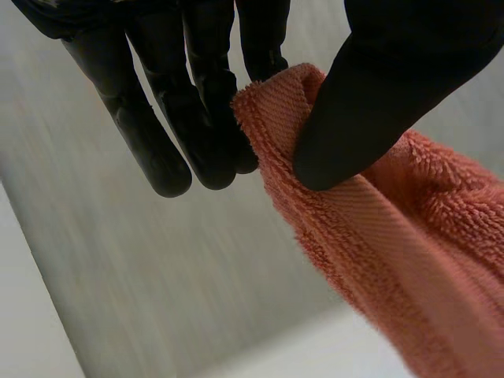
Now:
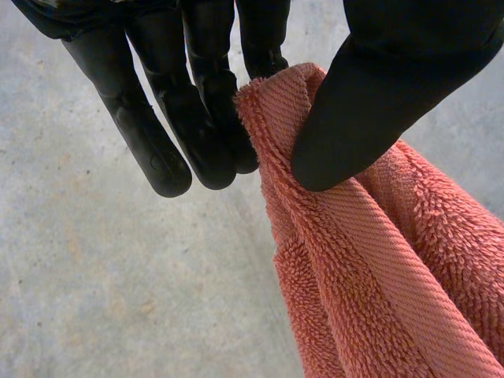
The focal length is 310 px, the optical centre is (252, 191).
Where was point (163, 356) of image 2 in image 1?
[199, 214]
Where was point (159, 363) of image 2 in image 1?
[195, 221]
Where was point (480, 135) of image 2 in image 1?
out of view
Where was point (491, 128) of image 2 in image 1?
out of view
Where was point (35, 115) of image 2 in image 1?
out of view
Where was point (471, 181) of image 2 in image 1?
out of view
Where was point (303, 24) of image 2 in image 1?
out of view
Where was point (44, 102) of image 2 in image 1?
out of view
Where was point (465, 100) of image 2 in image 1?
out of view
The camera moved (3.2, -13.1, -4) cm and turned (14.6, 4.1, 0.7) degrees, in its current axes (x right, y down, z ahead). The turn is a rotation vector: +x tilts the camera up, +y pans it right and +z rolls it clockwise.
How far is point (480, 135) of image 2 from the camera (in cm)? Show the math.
Match in image 1: out of view, so can't triangulate
Depth by eye ≈ 91.2 cm
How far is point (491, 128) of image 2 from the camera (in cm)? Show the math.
Match in image 1: out of view, so can't triangulate
Depth by eye ≈ 92.6 cm
